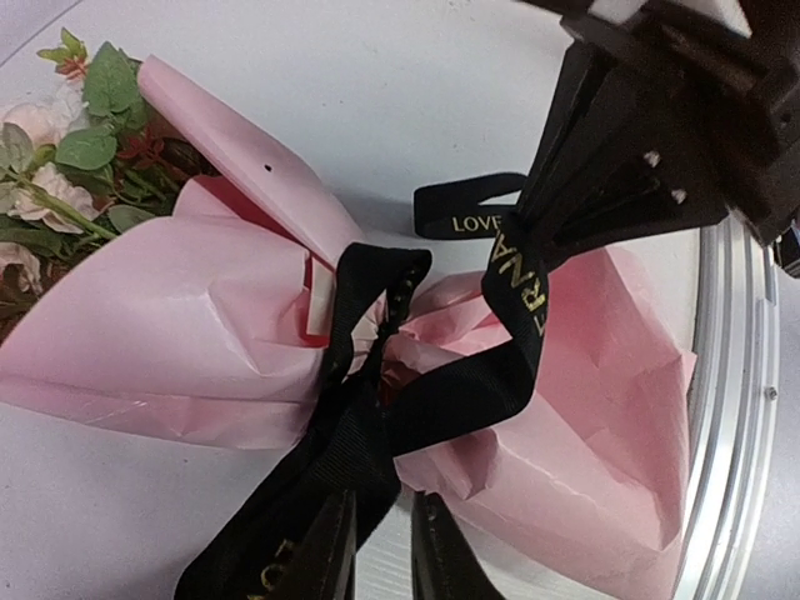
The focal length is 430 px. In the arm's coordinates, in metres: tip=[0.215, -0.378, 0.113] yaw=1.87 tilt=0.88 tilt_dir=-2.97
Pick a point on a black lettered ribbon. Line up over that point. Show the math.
Black lettered ribbon: at (345, 453)
Going straight down, the gripper lands at: (356, 490)
Gap right in the image ≈ -0.010 m
Gap up in the image ≈ 0.015 m
Image right, in the arm's axes = (cos(yaw), sin(yaw)) = (cos(1.87), sin(1.87)) = (-0.295, 0.956)
Image up, in the arm's axes = (-sin(yaw), cos(yaw)) = (-0.956, -0.295)
Move = gap right × image right + gap up × image up = -0.010 × (-0.295, 0.956) + 0.015 × (-0.956, -0.295) = (-0.011, -0.014) m
Target = tip + move = (0.215, -0.378) + (-0.011, -0.014) = (0.204, -0.392) m
Length of the move = √((-0.011)² + (-0.014)²) = 0.018 m
Lined up before the move (within 0.02 m)? 0.018 < 0.02, so yes
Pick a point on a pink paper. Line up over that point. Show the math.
Pink paper: at (176, 336)
Going straight down, the gripper lands at: (356, 490)
Gap right in the image ≈ -0.059 m
Gap up in the image ≈ 0.042 m
Image right, in the arm's axes = (cos(yaw), sin(yaw)) = (cos(1.87), sin(1.87)) = (-0.295, 0.956)
Image up, in the arm's axes = (-sin(yaw), cos(yaw)) = (-0.956, -0.295)
Move = gap right × image right + gap up × image up = -0.059 × (-0.295, 0.956) + 0.042 × (-0.956, -0.295) = (-0.023, -0.069) m
Target = tip + move = (0.215, -0.378) + (-0.023, -0.069) = (0.192, -0.447) m
Length of the move = √((-0.023)² + (-0.069)²) = 0.073 m
Lined up before the move (within 0.02 m)? 0.073 ≥ 0.02, so no
